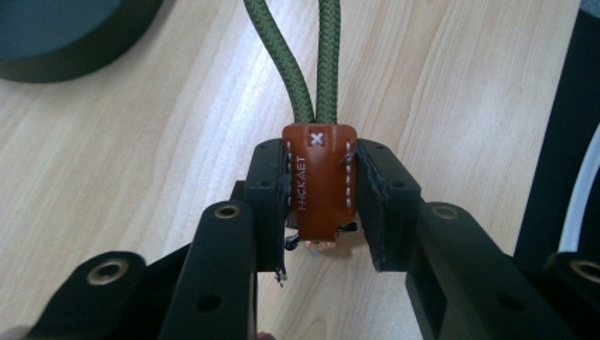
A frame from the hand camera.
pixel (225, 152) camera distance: 19.1 cm.
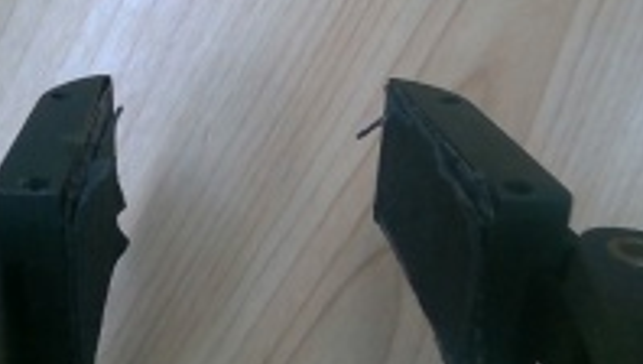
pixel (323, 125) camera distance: 14.4 cm.
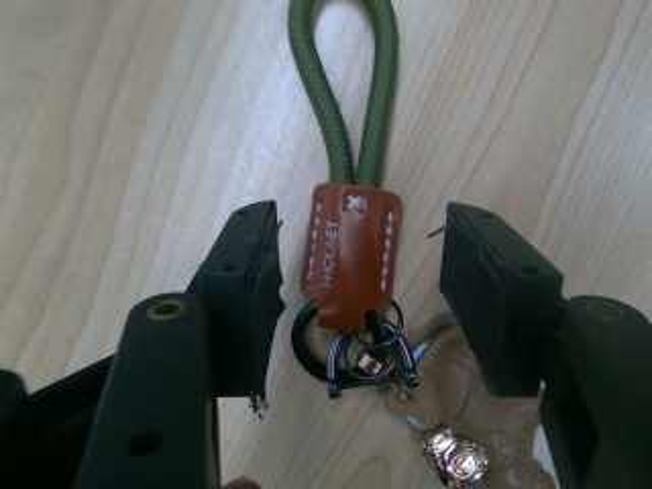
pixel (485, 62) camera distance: 13.0 cm.
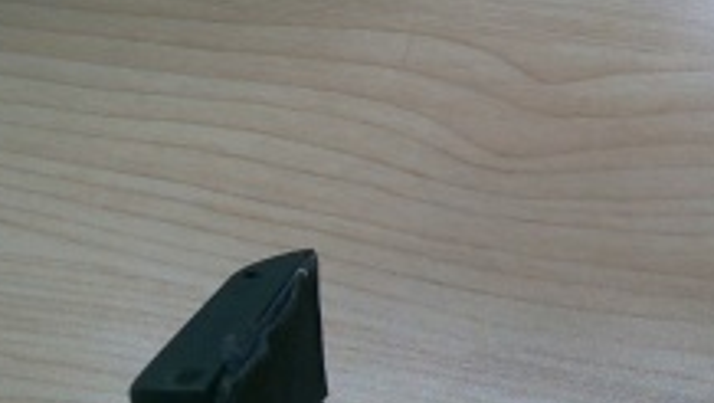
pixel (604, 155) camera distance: 15.1 cm.
